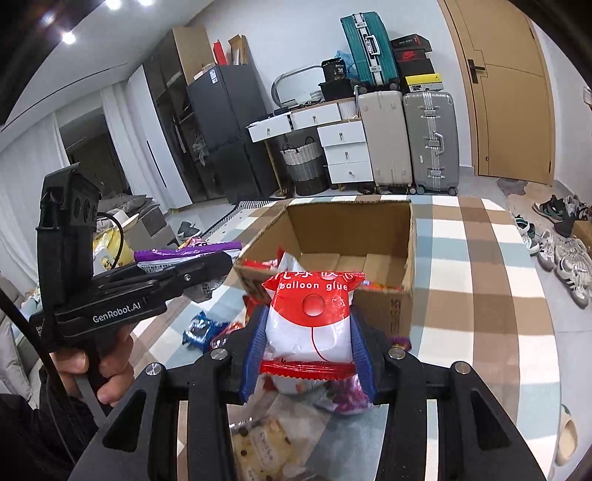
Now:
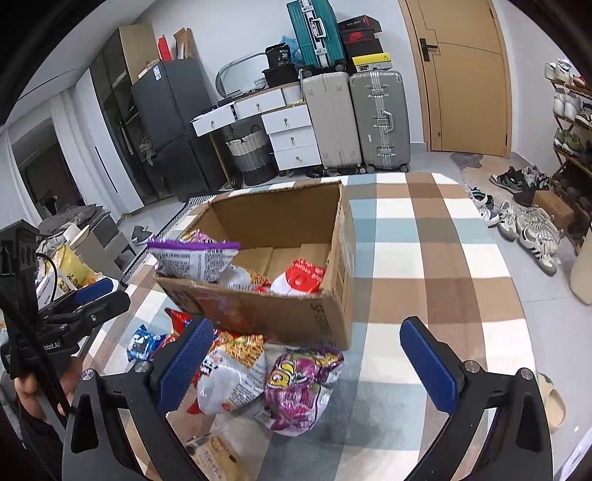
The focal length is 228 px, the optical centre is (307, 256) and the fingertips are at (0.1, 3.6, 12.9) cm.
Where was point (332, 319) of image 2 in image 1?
[404, 316]
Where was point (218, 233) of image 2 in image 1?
[289, 235]
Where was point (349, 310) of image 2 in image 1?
[411, 313]
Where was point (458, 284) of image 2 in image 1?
[501, 300]
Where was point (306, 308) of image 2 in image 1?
[386, 302]
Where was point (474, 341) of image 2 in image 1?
[510, 350]
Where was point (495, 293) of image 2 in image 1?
[532, 311]
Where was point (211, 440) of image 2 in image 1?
[269, 421]
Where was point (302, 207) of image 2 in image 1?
[374, 219]
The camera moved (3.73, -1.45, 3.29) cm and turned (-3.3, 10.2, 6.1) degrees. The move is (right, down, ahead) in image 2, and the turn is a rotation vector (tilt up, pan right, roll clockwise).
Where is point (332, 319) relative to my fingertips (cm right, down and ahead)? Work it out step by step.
In image 1: (404, 316)
Lens distortion: too large to triangulate
Estimated depth ≈ 16.4 cm
Right of the camera ≈ 1.9 cm
Down from the camera ≈ 4.7 cm
Offset = (right, down, depth) - fingertips = (1.9, 4.7, 16.4) - (0.1, 3.6, 12.9) = (1.8, 1.1, 3.5) cm
Would the fingertips close on that exact spot? no
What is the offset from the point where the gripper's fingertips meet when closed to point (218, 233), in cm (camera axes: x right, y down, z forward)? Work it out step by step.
In image 1: (289, 235)
Lens distortion: too large to triangulate
Estimated depth ≈ 32.9 cm
Right of the camera ≈ -13.5 cm
Down from the camera ≈ -3.5 cm
Offset = (right, down, depth) - fingertips = (-13.5, -3.5, 32.9) - (0.1, 3.6, 12.9) = (-13.6, -7.1, 20.0) cm
Would the fingertips close on that exact spot? no
